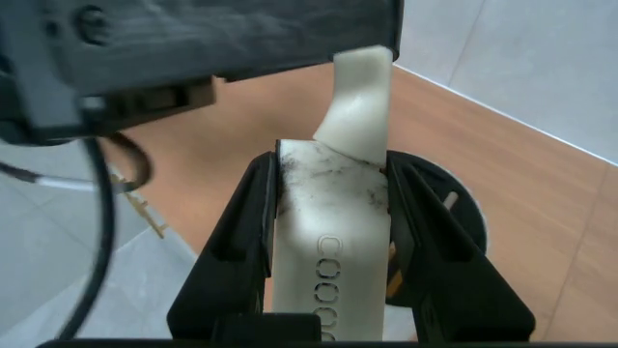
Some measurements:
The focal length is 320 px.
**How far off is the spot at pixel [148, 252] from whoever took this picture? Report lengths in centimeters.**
around 129.4 centimeters

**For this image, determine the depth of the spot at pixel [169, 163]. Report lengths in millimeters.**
around 550 millimeters

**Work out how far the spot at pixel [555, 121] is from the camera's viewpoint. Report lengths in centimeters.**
around 54.8 centimeters

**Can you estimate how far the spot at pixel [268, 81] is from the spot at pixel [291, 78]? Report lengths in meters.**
around 0.052 meters

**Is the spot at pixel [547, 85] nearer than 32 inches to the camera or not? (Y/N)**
Y

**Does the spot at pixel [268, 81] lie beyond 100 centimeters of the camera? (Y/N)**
N

